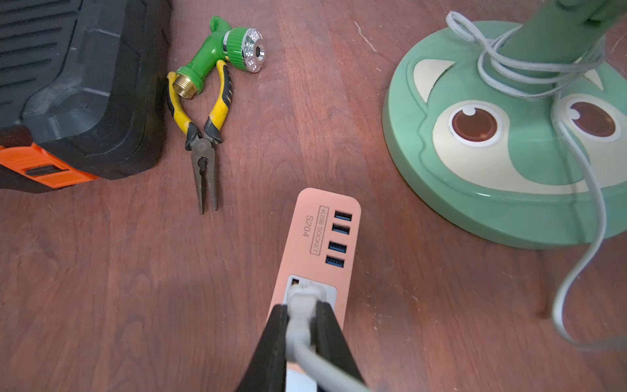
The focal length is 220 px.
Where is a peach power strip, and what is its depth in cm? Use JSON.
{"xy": [318, 253], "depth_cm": 16.2}
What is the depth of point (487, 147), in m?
0.178
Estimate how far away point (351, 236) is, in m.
0.168
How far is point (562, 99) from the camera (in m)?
0.183
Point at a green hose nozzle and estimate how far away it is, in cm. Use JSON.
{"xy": [236, 45], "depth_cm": 23.6}
